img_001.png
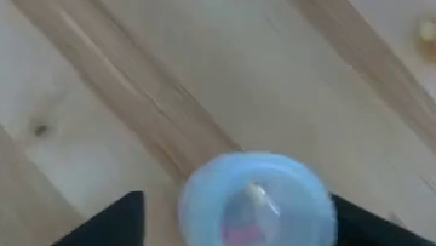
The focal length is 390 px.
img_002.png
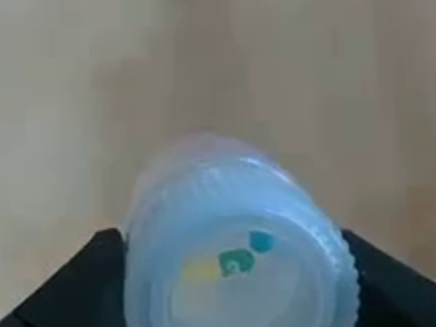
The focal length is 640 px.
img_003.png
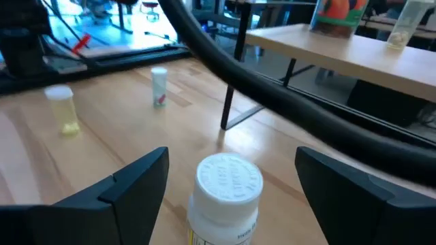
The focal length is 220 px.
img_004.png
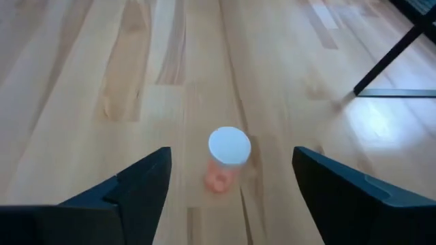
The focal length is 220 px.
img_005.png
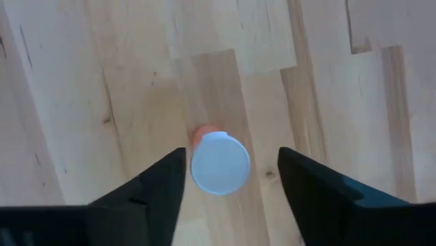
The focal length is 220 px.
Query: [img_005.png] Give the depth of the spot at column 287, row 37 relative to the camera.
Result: It's 0.159 m away.
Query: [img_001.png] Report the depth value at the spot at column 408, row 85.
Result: Close to 0.162 m.
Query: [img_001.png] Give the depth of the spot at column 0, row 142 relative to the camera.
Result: Around 0.142 m.
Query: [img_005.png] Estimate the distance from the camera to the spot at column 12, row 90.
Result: Roughly 0.140 m from the viewpoint.
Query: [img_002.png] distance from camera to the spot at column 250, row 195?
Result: 0.085 m from the camera.
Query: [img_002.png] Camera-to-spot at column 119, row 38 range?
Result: 0.328 m.
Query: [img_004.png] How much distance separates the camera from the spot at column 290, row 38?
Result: Estimated at 0.317 m.
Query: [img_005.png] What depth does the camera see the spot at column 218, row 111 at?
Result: About 0.159 m.
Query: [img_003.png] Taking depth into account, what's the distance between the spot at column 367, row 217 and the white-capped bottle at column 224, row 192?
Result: Estimated: 0.074 m.
